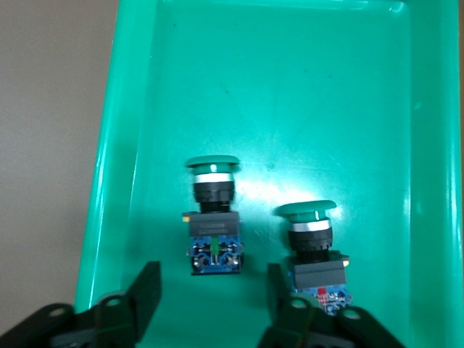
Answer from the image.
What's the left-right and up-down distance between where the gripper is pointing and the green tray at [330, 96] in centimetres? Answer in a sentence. For the TCP to aim directly at the green tray, the required in-plane correction is 8.9 centimeters right and 11.5 centimeters up.
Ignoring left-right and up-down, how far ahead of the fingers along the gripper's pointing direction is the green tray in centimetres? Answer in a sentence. Only counting the approach direction, the green tray is forward of the fingertip plane by 7.2 centimeters.
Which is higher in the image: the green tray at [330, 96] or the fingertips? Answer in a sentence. In the image, the green tray at [330, 96] appears higher than the fingertips.
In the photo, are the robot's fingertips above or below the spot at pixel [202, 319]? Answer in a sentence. The robot's fingertips appear above the spot at pixel [202, 319] in the photo.
